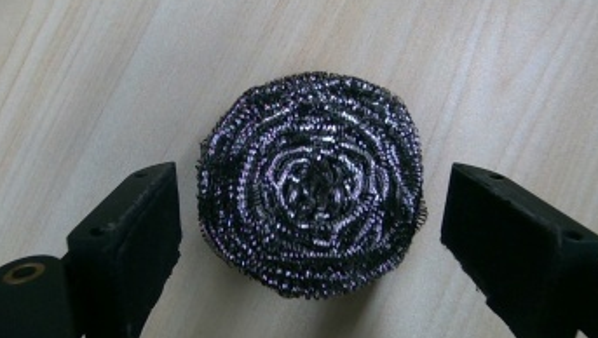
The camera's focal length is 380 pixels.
Operator: Estimate how far from the lens the steel wool scourer at 311,182 is. I need it in millimetres.
Robot: About 88 millimeters
Operator: I'd like to know how much farther the spot at pixel 229,98 is than the spot at pixel 215,218 from where the camera is. I need it in millimetres.
Robot: About 36 millimeters
Operator: At what distance from the camera does the spot at pixel 412,324 appear (millimetres)?
Robot: About 127 millimeters
Operator: How far is it from the spot at pixel 229,98 over to the steel wool scourer at 311,182 (millimetres)?
Robot: About 54 millimeters
Operator: Who's farther from the camera here, the spot at pixel 250,194 or the spot at pixel 530,2?
Robot: The spot at pixel 530,2
Operator: What's the distance between the spot at pixel 412,324 and the spot at pixel 414,314 (millimetres)?
Robot: About 3 millimeters
Operator: Range to the spot at pixel 506,288 (millimetres)?
Robot: About 79 millimeters
